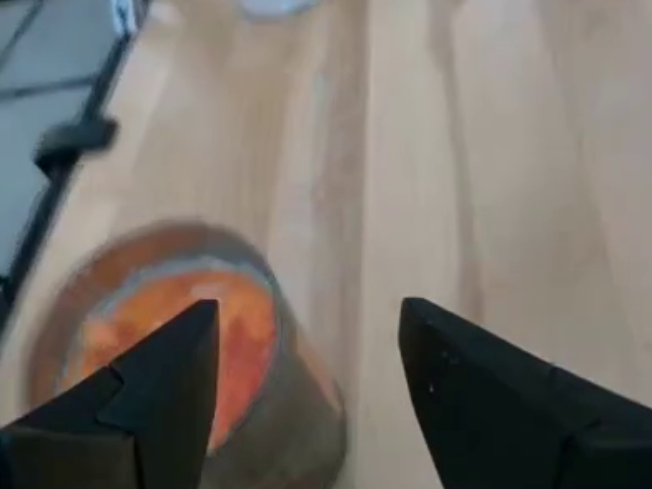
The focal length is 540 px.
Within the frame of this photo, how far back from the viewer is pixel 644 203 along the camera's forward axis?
23.0 centimetres

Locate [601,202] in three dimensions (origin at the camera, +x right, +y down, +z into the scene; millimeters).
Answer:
(111, -18, 234)

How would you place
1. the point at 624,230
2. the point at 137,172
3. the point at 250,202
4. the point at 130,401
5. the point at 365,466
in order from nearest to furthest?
the point at 130,401
the point at 365,466
the point at 624,230
the point at 250,202
the point at 137,172

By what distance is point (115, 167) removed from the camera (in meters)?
0.320

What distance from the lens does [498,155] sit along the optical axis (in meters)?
0.259

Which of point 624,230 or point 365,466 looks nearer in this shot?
point 365,466

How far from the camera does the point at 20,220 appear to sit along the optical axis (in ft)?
1.090

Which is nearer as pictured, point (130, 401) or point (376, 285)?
point (130, 401)

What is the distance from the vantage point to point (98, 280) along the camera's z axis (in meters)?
0.153

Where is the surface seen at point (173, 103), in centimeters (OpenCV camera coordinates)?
(-10.1, -9.3, 34.3)

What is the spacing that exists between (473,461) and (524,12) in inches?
11.51

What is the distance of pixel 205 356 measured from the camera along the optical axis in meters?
0.088

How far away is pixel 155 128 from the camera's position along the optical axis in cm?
33.2

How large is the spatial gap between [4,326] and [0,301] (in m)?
0.017

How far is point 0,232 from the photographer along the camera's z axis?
0.341 m

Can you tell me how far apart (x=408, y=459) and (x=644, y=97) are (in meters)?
0.193

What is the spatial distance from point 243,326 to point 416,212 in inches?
5.21

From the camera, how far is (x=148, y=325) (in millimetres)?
147

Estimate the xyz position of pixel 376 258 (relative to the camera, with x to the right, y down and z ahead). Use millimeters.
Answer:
(21, 6, 242)

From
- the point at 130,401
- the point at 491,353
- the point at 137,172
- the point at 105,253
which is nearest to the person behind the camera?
the point at 130,401

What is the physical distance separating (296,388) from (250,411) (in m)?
0.024

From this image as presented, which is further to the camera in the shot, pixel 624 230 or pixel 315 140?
pixel 315 140

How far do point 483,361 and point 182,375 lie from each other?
1.67 inches
